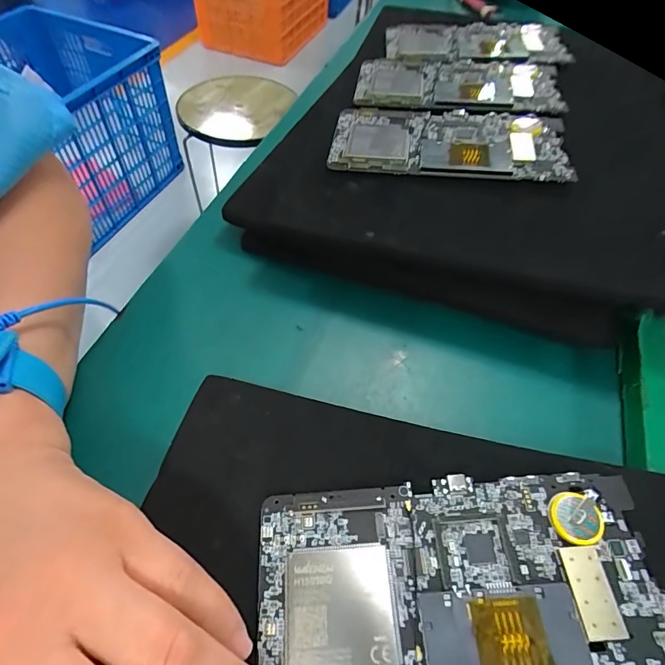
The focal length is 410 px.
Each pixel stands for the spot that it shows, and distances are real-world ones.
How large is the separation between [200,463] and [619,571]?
0.181 m

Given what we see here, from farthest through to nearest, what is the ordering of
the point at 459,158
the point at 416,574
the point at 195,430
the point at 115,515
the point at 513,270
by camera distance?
the point at 459,158
the point at 513,270
the point at 195,430
the point at 416,574
the point at 115,515

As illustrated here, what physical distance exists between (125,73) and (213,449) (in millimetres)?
1494

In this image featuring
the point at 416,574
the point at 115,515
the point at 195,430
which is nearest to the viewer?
the point at 115,515

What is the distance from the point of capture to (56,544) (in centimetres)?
12.9

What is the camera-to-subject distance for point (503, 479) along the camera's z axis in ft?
0.600

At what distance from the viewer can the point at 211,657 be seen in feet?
0.414

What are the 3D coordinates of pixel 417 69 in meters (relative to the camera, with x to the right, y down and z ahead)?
(0.068, -0.211, 0.332)

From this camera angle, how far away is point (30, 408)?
0.553 ft

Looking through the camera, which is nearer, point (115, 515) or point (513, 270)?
point (115, 515)

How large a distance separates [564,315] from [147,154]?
1.479 meters

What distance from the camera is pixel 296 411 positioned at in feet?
0.705

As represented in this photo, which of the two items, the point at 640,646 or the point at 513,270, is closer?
the point at 640,646

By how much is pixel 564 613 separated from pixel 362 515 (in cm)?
8.1

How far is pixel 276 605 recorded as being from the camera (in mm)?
163

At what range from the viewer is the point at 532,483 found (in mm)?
182

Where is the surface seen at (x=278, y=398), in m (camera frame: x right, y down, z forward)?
(-0.028, 0.035, 0.219)

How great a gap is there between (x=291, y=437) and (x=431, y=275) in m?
0.124

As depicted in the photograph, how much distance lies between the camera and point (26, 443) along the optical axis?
0.159m

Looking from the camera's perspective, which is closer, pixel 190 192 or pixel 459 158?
pixel 459 158

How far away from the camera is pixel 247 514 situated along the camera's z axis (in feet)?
0.616

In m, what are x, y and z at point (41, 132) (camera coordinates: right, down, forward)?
(-0.157, -0.108, 0.224)

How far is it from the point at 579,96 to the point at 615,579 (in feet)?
0.969
